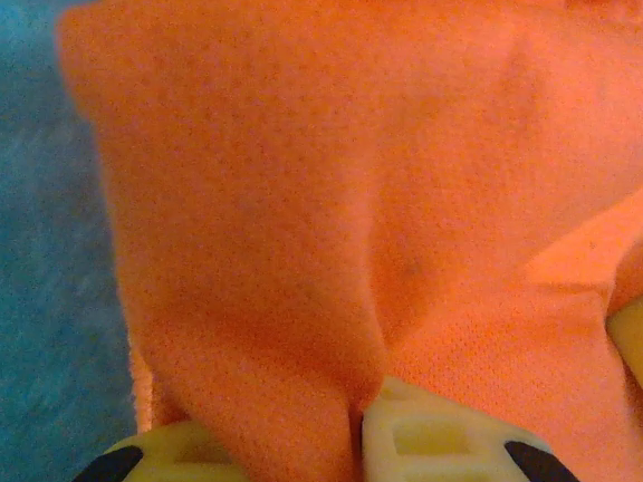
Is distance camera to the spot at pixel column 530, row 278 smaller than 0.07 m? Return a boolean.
False
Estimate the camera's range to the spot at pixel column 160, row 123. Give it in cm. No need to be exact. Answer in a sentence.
The spot at pixel column 160, row 123 has a depth from the camera of 6 cm.
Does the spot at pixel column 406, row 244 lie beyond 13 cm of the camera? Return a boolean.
False
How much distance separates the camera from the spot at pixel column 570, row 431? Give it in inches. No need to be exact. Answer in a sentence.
The distance between the lens and the spot at pixel column 570, row 431 is 5 in.
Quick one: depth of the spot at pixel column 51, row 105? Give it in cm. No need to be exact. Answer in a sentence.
From where the picture was taken, the spot at pixel column 51, row 105 is about 6 cm away.
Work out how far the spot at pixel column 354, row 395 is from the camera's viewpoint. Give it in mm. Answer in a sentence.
The spot at pixel column 354, row 395 is at a depth of 74 mm.
